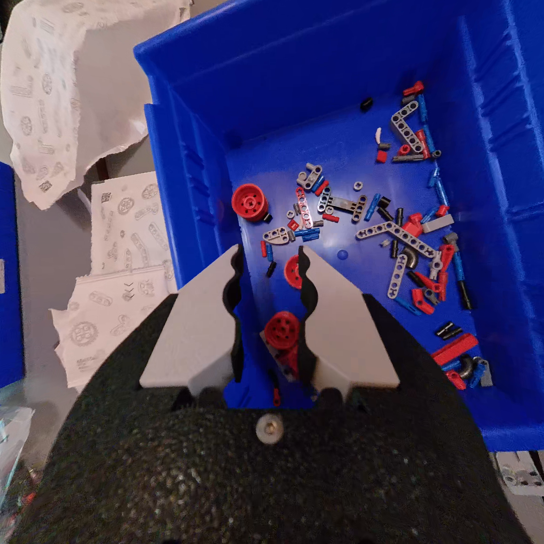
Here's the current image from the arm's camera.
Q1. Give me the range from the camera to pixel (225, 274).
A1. I'd say 4.2 inches.

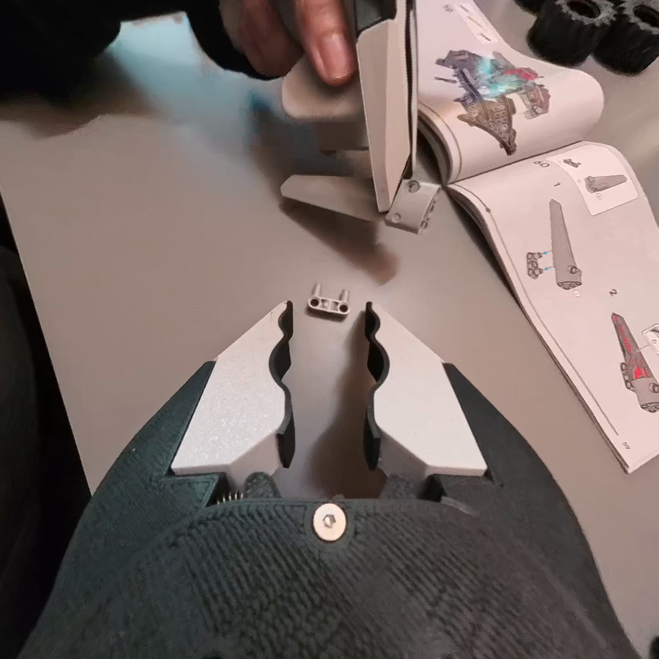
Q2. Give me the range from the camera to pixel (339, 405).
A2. I'd say 5.6 inches.

